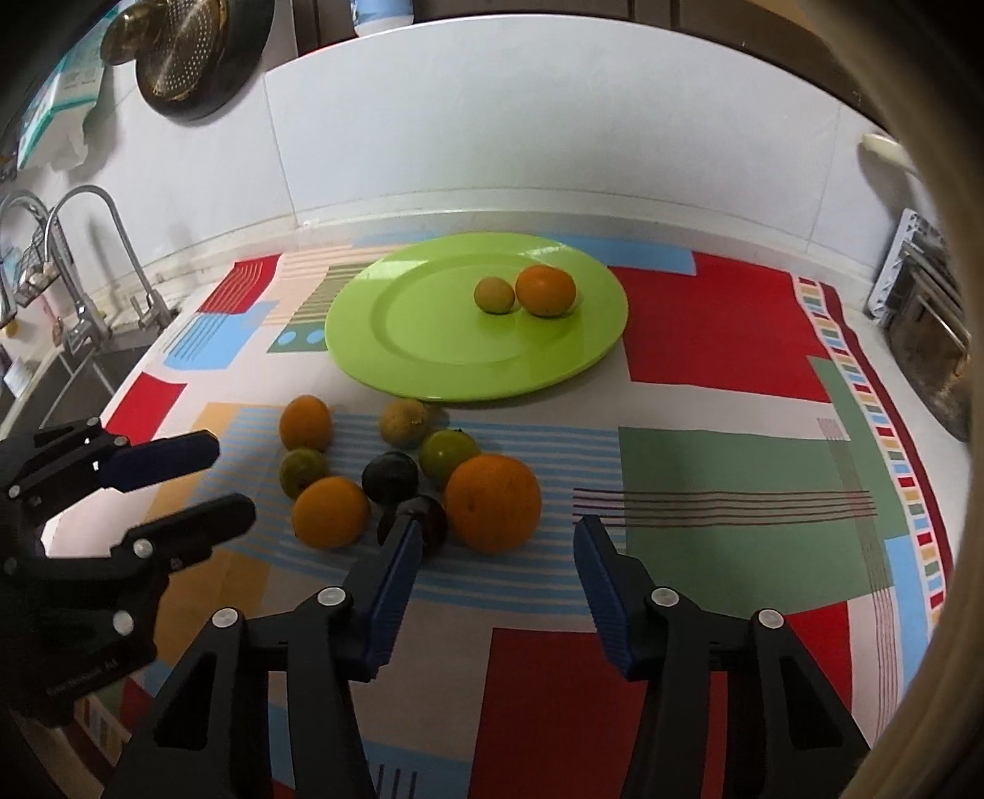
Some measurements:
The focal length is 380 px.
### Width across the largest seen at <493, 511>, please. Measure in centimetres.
3.9

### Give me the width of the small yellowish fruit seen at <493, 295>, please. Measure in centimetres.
2.9

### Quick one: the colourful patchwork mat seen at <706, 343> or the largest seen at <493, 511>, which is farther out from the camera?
colourful patchwork mat

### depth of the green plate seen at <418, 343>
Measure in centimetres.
24.7

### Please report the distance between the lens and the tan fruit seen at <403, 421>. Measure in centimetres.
18.5

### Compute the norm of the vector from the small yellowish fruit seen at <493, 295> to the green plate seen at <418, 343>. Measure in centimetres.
6.1

